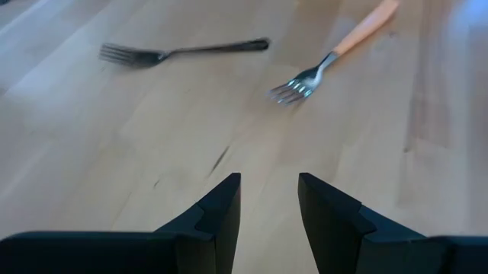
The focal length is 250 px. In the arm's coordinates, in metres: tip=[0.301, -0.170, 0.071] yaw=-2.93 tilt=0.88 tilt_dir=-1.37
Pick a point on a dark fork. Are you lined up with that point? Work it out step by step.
Dark fork: at (183, 52)
Where the gripper would land if it went straight down: (259, 222)
Offset right in the picture ≈ -0.078 m
Offset up in the picture ≈ 0.177 m
Picture right, in the arm's axes = (cos(yaw), sin(yaw)) = (cos(-2.93), sin(-2.93)) = (-0.978, -0.210)
Picture up, in the arm's axes = (-sin(yaw), cos(yaw)) = (0.210, -0.978)
Move = offset right × picture right + offset up × picture up = -0.078 × (-0.978, -0.210) + 0.177 × (0.210, -0.978) = (0.113, -0.157) m
Goal = tip + move = (0.301, -0.170) + (0.113, -0.157) = (0.414, -0.327) m
Length of the move = √(0.113² + (-0.157)²) = 0.193 m
Lined up (within 0.02 m)? 0.193 ≥ 0.02, so no
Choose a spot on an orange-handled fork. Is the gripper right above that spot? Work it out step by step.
Orange-handled fork: at (335, 56)
Where the gripper would land if it went straight down: (259, 222)
Offset right in the picture ≈ 0.080 m
Offset up in the picture ≈ 0.160 m
Picture right, in the arm's axes = (cos(yaw), sin(yaw)) = (cos(-2.93), sin(-2.93)) = (-0.978, -0.210)
Picture up, in the arm's axes = (-sin(yaw), cos(yaw)) = (0.210, -0.978)
Move = offset right × picture right + offset up × picture up = 0.080 × (-0.978, -0.210) + 0.160 × (0.210, -0.978) = (-0.045, -0.173) m
Goal = tip + move = (0.301, -0.170) + (-0.045, -0.173) = (0.256, -0.343) m
Length of the move = √((-0.045)² + (-0.173)²) = 0.179 m
Lined up (within 0.02 m)? 0.179 ≥ 0.02, so no
